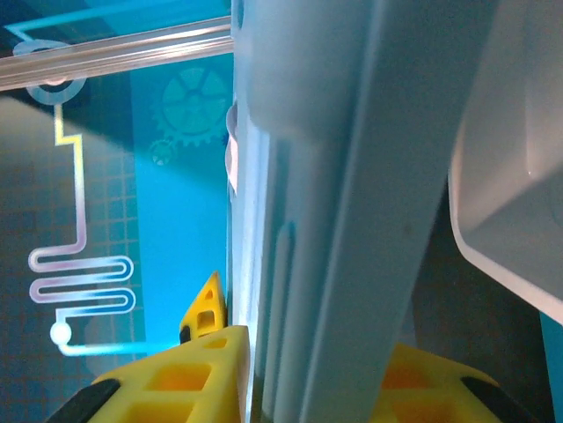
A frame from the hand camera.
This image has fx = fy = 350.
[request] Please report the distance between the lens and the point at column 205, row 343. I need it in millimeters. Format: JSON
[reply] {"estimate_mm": 79}
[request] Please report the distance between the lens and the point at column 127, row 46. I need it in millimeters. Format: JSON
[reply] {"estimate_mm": 572}
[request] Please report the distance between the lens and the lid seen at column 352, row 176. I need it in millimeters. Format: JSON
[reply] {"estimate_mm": 47}
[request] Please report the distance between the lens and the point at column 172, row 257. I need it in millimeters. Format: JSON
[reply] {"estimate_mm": 567}
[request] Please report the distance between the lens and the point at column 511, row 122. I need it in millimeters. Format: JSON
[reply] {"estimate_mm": 271}
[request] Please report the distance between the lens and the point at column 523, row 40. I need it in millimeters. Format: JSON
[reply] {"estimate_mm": 258}
